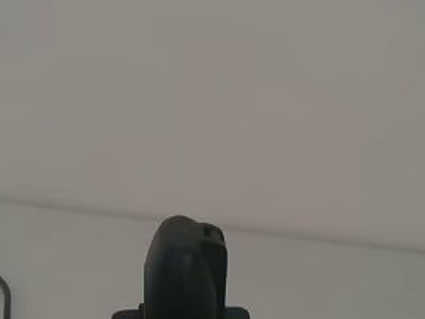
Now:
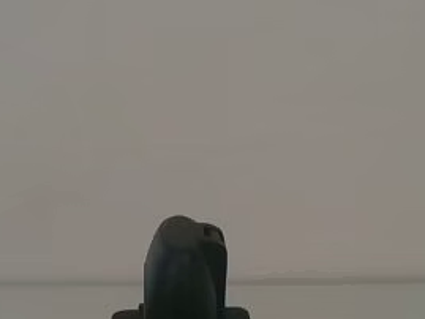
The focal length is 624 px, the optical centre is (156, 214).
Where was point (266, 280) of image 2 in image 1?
[115, 205]
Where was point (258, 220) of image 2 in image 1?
[119, 143]
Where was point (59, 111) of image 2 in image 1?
out of view
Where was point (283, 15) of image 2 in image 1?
out of view
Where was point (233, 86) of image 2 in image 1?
out of view
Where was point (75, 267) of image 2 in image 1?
out of view
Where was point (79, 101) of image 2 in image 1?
out of view
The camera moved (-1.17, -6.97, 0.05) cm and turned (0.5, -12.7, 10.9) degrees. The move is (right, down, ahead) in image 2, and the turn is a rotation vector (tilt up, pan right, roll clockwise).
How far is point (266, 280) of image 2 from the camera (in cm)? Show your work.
Same point in image 1: (115, 205)
Lens distortion: small
With the camera's turn undone = (115, 205) rotated by (-0.5, 12.7, -10.9) degrees = (253, 205)
Parallax in y = 205 - 280 = -75 px
Pixels from centre = 205 - 214 = -9 px
Depth = (focal length * move down - pixels from centre * move ahead) / parallax = (624 * (-6.97) - (-9) * 0.05) / (-75) = (-4349.28 - (-0.45)) / (-75) = -4348.83 / (-75) = 58.0 cm
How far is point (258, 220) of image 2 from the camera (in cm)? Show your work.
Same point in image 1: (119, 143)
Lens distortion: small
With the camera's turn undone = (119, 143) rotated by (-0.5, 12.7, -10.9) degrees = (245, 143)
Parallax in y = 143 - 220 = -77 px
Pixels from centre = 143 - 214 = -71 px
Depth = (focal length * move down - pixels from centre * move ahead) / parallax = (624 * (-6.97) - (-71) * 0.05) / (-77) = (-4349.28 - (-3.55)) / (-77) = -4345.73 / (-77) = 56.4 cm
